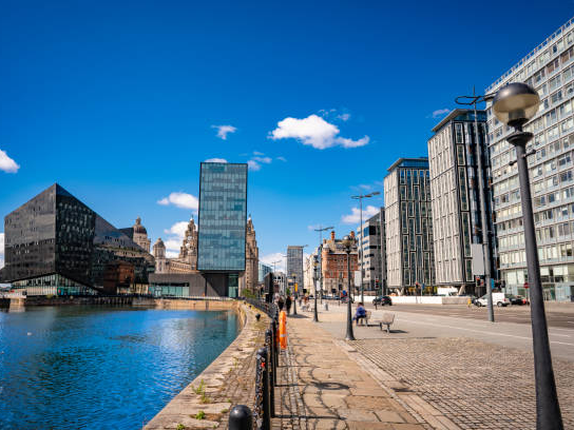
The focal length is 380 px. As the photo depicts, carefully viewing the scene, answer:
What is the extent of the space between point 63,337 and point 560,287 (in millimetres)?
62254

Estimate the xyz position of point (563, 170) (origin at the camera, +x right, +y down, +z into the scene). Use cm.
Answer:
(3972, -644, 5587)

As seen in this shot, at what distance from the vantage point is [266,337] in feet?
26.0

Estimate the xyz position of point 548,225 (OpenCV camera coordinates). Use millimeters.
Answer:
(39463, 1519, 58801)

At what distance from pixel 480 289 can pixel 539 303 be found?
273 ft

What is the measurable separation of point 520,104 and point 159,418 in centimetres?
703

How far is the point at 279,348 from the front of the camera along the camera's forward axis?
13.1m

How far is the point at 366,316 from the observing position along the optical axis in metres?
23.7

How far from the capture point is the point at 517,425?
5.85 m

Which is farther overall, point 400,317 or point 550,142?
point 550,142

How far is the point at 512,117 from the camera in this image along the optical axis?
15.4 feet

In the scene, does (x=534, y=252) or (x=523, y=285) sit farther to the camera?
(x=523, y=285)

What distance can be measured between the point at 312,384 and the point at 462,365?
15.7ft

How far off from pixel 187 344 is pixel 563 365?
24.5m

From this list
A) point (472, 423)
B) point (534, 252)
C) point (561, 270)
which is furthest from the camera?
point (561, 270)

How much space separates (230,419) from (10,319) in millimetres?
57399

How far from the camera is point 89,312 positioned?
210 feet

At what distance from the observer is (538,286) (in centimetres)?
413

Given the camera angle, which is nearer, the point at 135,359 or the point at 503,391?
the point at 503,391

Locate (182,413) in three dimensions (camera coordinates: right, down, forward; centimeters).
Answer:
(-187, 353, 667)

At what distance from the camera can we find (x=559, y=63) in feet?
186

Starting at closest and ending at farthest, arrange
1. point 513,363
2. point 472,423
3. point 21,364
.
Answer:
1. point 472,423
2. point 513,363
3. point 21,364

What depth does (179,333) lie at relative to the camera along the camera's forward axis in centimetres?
3567
